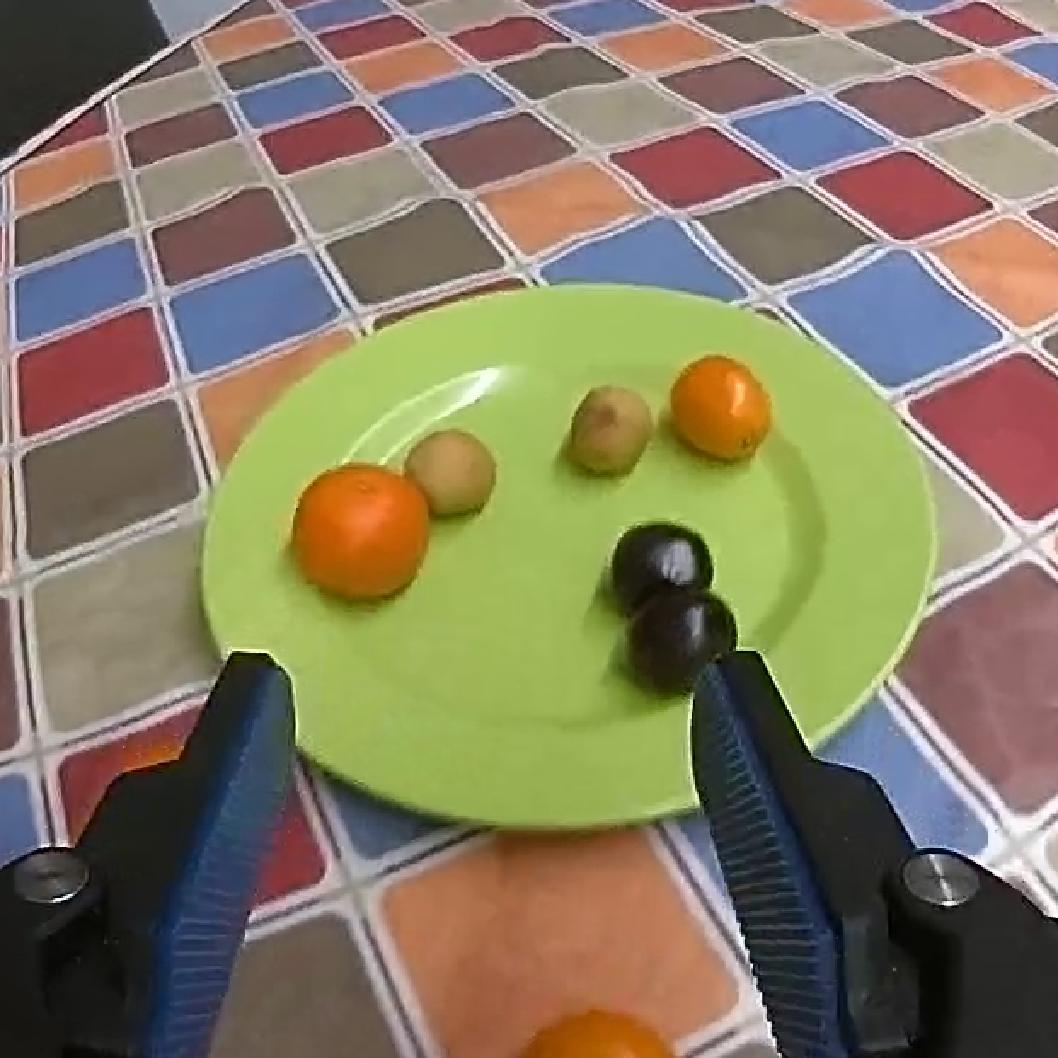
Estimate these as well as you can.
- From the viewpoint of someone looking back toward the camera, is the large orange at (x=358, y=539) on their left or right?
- Right
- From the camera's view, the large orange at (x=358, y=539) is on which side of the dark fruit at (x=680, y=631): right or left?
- Left
